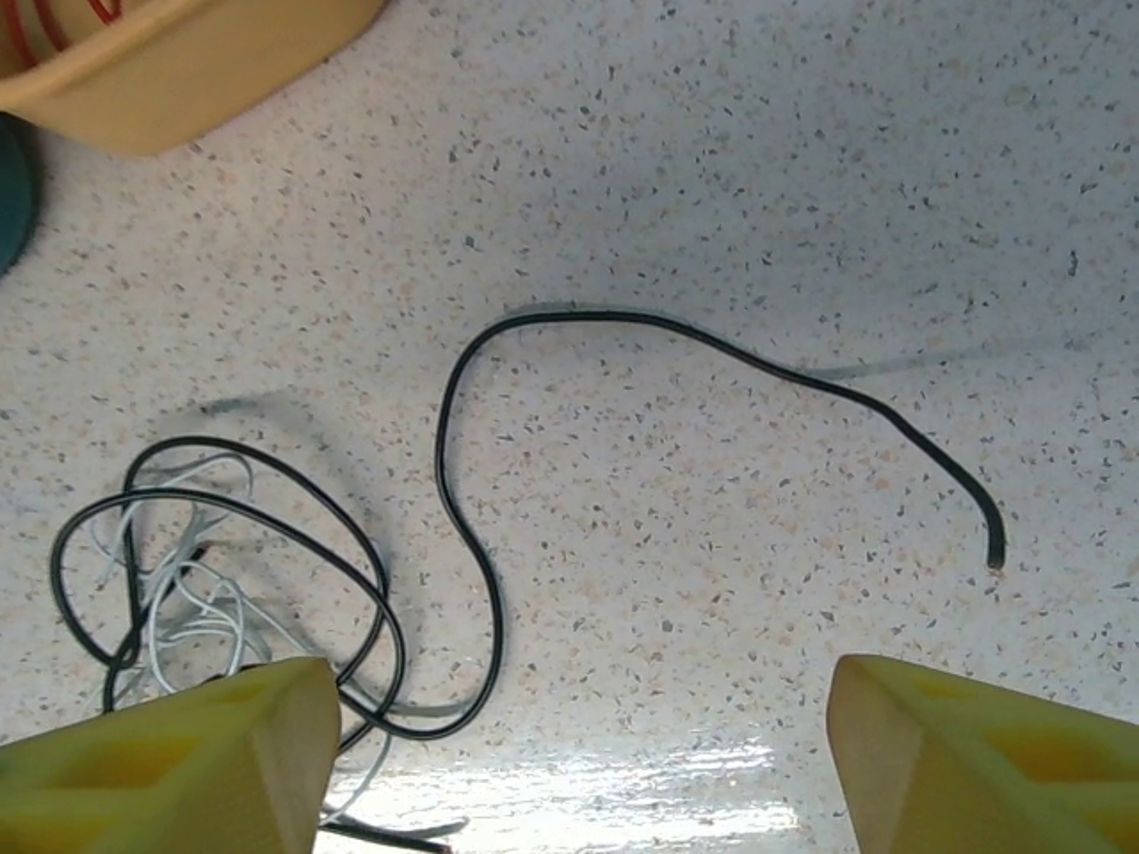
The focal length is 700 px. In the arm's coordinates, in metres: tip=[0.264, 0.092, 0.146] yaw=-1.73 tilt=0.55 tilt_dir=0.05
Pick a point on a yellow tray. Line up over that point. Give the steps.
Yellow tray: pixel (180, 66)
Where the gripper would land: (634, 574)
Offset right in the picture ~ -0.129 m
Offset up in the picture ~ 0.155 m
Picture right, in the arm's axes = (cos(yaw), sin(yaw)) = (cos(-1.73), sin(-1.73)) = (-0.159, -0.987)
Picture up, in the arm's axes = (-sin(yaw), cos(yaw)) = (0.987, -0.159)
Move = offset right * picture right + offset up * picture up = -0.129 * (-0.159, -0.987) + 0.155 * (0.987, -0.159) = (0.173, 0.103) m
Target = tip + move = (0.264, 0.092) + (0.173, 0.103) = (0.437, 0.195) m
Length of the move = sqrt(0.173**2 + 0.103**2) = 0.201 m
Lined up to begin with (within 0.02 m)? 0.201 >= 0.02, so no
